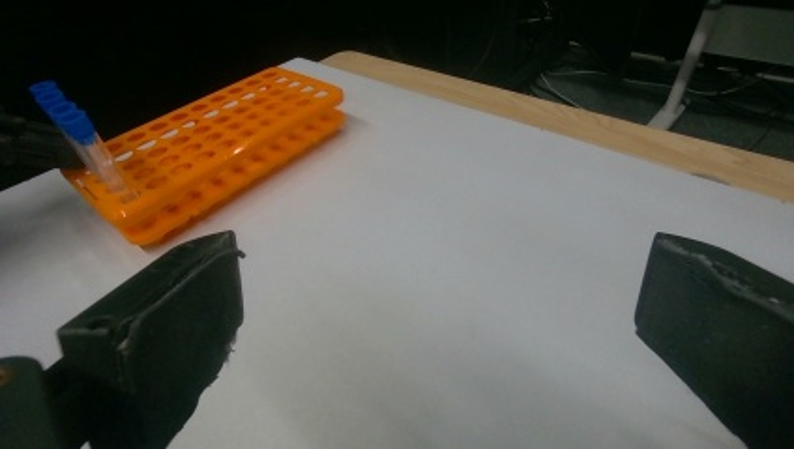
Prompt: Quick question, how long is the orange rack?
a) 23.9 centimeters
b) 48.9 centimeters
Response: a

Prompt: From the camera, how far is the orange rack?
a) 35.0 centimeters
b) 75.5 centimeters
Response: a

